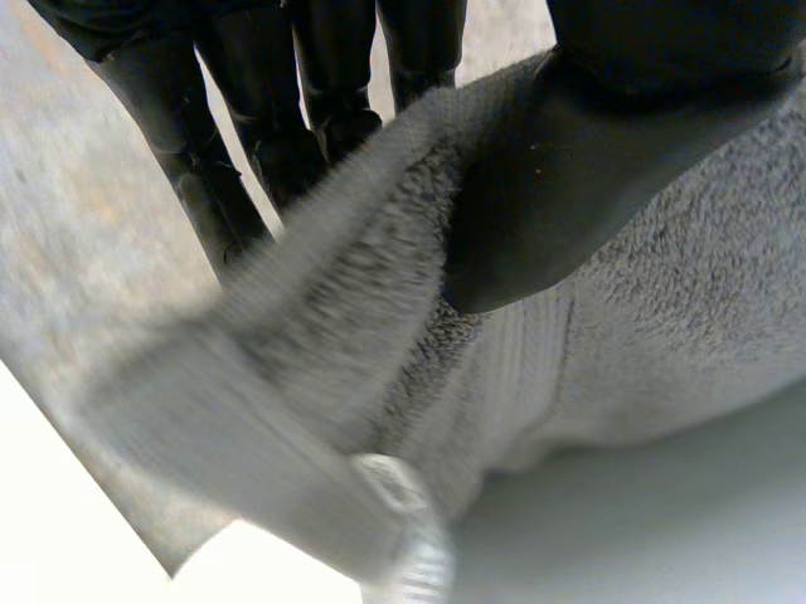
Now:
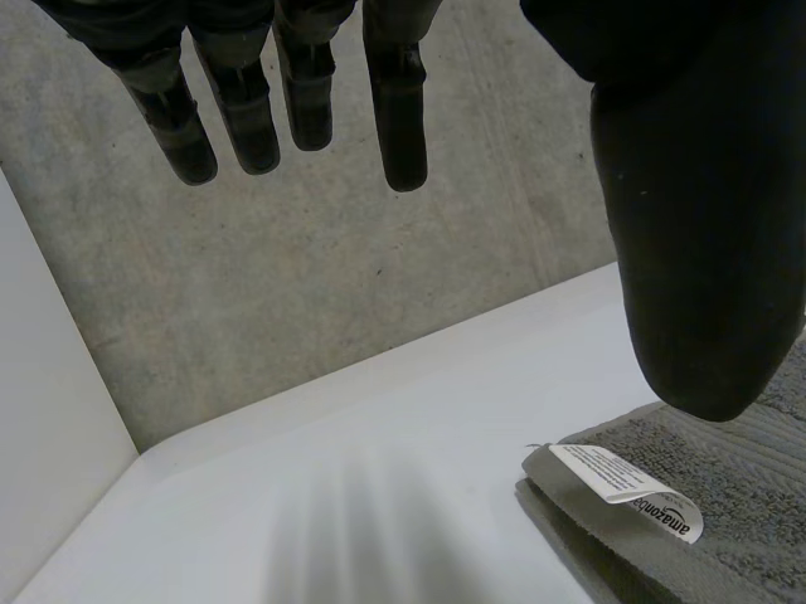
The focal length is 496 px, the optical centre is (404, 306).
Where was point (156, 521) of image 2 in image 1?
out of view
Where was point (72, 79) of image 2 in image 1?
[30, 218]
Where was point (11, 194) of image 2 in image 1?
out of view
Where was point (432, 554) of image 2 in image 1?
out of view
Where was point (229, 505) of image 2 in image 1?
out of view
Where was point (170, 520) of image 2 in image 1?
out of view
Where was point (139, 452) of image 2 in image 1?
[168, 573]
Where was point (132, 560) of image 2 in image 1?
out of view
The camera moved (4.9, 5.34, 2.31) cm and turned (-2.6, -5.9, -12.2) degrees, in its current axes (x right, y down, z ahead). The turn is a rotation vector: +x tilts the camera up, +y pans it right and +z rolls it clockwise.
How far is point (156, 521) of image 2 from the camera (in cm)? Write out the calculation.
Same point in image 1: out of view, so can't triangulate
Estimated depth ≈ 37.6 cm
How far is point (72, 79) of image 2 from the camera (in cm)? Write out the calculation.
Same point in image 1: (30, 218)
Lens distortion: small
Corrected for the turn = (30, 218) rotated by (2.6, 5.9, 12.2) degrees = (128, 133)
Disparity in x = 128 - 72 = 56 px
Pixels from centre = 128 - 404 = -276 px
Depth = (focal length * move right - pixels from centre * move ahead) / disparity = (496 * 4.9 - (-276) * 2.31) / 56 = (2430.4 - (-637.56)) / 56 = 3067.96 / 56 = 54.8 cm
